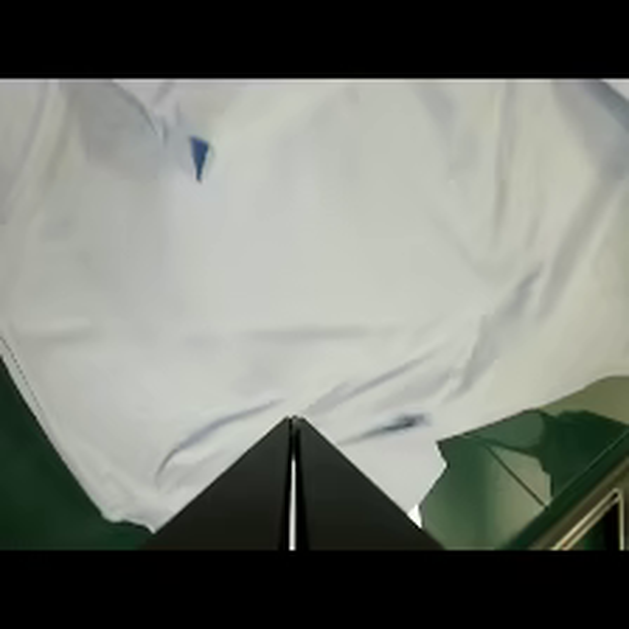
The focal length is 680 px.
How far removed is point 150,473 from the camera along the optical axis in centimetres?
35.3

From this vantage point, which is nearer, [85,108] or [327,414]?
[85,108]

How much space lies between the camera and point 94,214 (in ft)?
1.01

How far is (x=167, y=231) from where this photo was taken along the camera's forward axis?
331 mm

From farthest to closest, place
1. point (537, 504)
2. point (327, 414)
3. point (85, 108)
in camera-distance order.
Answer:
point (537, 504) → point (327, 414) → point (85, 108)

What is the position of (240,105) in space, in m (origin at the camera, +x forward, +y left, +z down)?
(0.340, 0.027, -0.111)

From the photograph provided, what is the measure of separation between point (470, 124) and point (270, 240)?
0.17m

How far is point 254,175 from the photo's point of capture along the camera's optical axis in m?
0.35

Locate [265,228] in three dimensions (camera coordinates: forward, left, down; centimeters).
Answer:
(36.3, 1.5, -5.2)

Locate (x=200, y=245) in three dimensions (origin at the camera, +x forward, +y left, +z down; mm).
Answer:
(343, 47, -41)

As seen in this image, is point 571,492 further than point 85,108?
Yes

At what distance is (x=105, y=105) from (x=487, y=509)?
0.43 metres

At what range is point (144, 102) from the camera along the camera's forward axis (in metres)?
0.31

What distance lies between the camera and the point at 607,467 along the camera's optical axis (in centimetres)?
65.2

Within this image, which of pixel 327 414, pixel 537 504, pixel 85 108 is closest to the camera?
pixel 85 108

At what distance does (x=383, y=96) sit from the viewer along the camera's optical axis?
389 millimetres

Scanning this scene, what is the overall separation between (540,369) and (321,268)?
0.816 feet

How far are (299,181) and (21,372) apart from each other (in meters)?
0.17

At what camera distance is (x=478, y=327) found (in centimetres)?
48.2

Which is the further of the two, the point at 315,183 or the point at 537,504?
the point at 537,504

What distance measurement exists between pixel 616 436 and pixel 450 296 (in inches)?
12.12

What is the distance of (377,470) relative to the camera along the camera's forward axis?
457 millimetres

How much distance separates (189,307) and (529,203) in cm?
27.2
